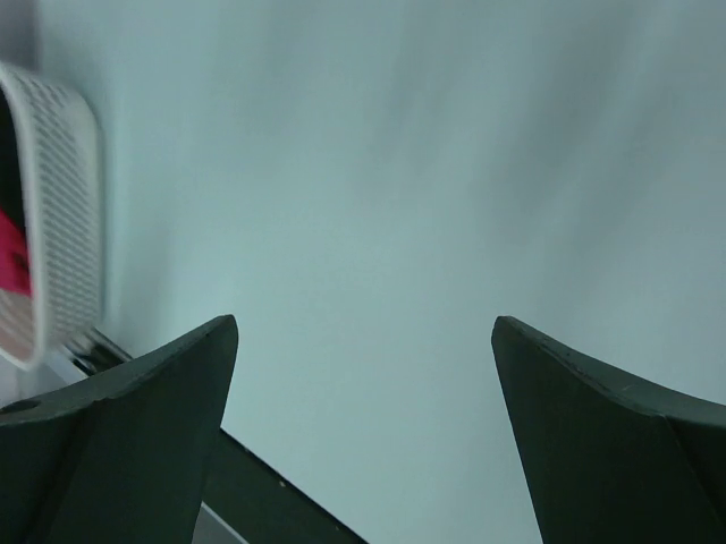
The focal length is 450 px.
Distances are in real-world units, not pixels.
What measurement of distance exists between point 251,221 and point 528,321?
0.28 metres

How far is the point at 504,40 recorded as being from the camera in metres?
0.30

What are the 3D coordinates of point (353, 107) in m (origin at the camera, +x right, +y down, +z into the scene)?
(-0.007, -0.131, 0.369)

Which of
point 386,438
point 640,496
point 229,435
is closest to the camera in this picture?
point 640,496

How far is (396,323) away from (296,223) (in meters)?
0.13

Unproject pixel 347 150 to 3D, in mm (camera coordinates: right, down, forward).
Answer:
(-12, -98, 379)

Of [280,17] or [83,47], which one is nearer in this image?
[280,17]

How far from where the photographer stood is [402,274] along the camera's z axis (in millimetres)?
372

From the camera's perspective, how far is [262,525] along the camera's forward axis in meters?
0.52

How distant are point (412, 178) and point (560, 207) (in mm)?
114

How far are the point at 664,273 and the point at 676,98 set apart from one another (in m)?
0.11

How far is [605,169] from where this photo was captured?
0.926 feet

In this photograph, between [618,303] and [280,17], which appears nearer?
[618,303]

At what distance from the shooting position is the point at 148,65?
490mm

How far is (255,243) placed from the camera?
0.45m

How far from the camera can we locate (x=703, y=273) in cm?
26.4

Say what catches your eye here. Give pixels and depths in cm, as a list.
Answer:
- basket (61, 215): 51.3 cm

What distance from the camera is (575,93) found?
284mm
